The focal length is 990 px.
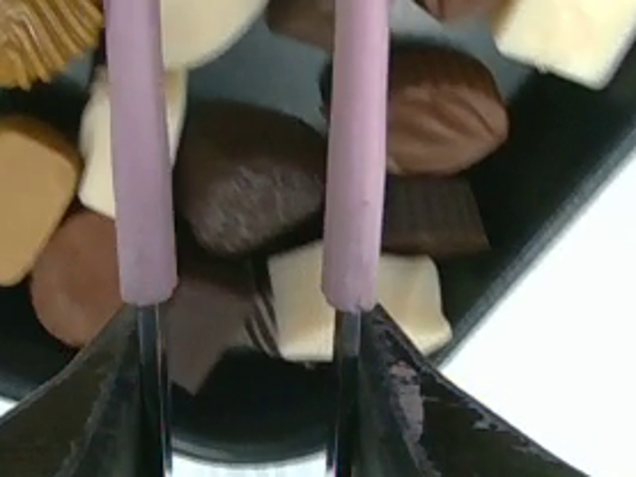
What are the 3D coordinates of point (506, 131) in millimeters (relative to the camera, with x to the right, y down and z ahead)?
(40, -23, 214)

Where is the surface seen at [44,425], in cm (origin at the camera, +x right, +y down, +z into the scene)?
(-2.5, 1.7, 9.2)

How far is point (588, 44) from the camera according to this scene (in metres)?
0.191

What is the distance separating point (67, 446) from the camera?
0.285ft

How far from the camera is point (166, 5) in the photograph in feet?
0.552

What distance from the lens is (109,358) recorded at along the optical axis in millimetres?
111

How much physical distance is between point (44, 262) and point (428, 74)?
0.084 meters

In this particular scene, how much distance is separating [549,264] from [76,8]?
136 mm

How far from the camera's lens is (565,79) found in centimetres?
20.6

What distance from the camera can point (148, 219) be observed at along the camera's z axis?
12.0 cm

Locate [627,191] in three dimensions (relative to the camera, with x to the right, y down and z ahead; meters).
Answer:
(0.073, -0.012, 0.239)

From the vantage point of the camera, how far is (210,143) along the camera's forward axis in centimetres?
19.5

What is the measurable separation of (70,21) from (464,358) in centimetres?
14.2

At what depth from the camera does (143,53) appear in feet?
0.360

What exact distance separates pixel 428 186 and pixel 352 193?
92 mm

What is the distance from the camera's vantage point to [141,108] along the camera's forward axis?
0.371 ft
